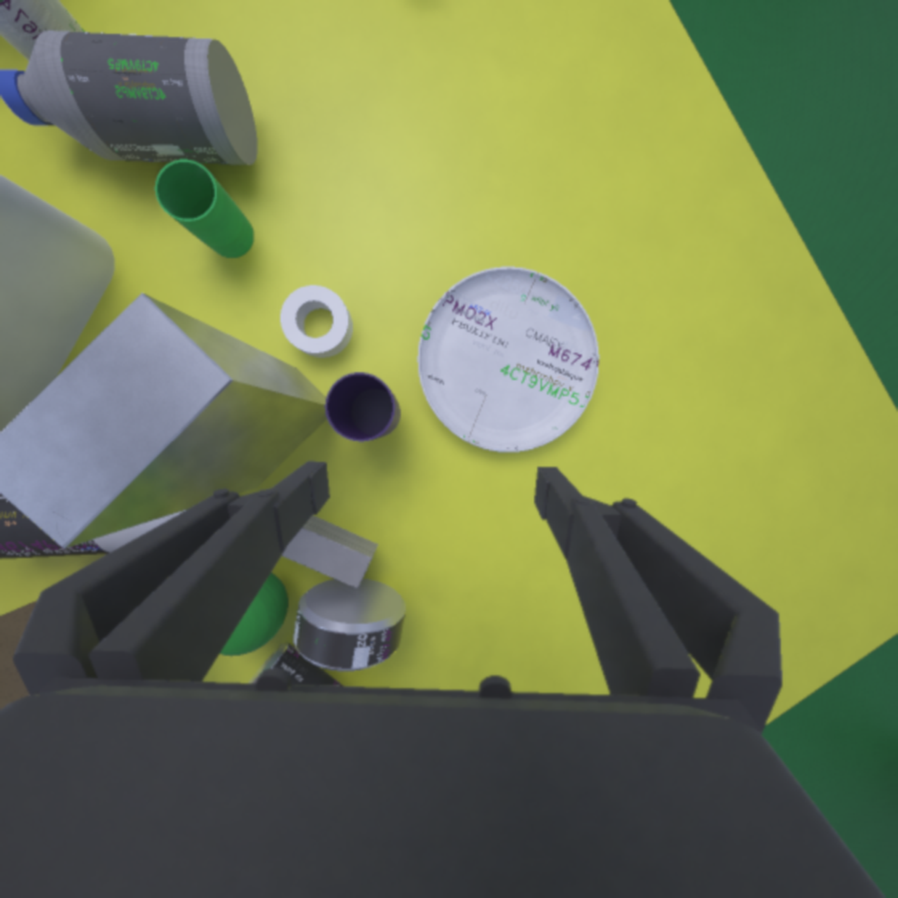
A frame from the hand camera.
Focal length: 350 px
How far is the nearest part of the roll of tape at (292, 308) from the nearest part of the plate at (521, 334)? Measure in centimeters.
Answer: roughly 6.3 cm
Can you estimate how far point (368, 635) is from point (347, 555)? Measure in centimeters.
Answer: roughly 6.6 cm
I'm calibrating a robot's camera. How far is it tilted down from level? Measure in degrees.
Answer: roughly 86°
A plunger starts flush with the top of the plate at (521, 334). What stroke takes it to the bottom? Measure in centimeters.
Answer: roughly 1.1 cm
